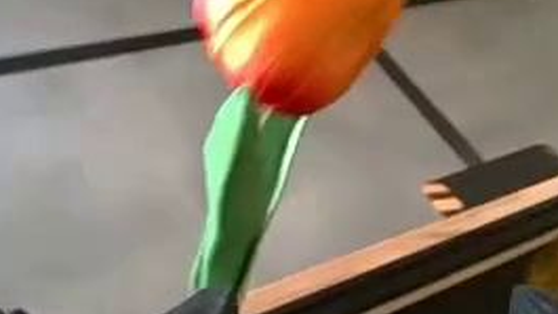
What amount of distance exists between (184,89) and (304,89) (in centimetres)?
177.3

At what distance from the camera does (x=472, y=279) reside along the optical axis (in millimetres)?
484

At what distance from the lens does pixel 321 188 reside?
5.655 feet

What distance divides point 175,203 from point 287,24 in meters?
1.501

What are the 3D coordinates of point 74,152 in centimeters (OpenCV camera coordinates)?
(-48.4, -0.8, 166.1)

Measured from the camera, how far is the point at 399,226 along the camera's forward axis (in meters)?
1.674

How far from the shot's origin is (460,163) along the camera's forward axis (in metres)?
1.883

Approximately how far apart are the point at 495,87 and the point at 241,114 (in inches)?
85.30

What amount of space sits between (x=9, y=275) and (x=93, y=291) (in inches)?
6.73

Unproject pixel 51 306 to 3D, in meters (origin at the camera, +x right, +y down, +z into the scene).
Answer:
(-0.452, 0.299, 1.370)

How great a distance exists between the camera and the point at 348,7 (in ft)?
0.442

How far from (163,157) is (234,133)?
1583mm

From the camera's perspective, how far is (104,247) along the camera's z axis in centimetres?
148.8

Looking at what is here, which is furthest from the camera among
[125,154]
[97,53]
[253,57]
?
[97,53]

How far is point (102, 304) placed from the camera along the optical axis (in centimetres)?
139.3

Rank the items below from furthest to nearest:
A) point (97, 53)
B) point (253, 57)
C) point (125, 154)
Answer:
point (97, 53)
point (125, 154)
point (253, 57)

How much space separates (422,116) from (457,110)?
0.461 ft

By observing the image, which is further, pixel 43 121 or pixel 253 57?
pixel 43 121

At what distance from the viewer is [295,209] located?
1658mm

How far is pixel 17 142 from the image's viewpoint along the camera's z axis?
1.650 metres

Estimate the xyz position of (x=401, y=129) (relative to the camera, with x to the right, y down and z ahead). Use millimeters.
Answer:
(350, -76, 1940)
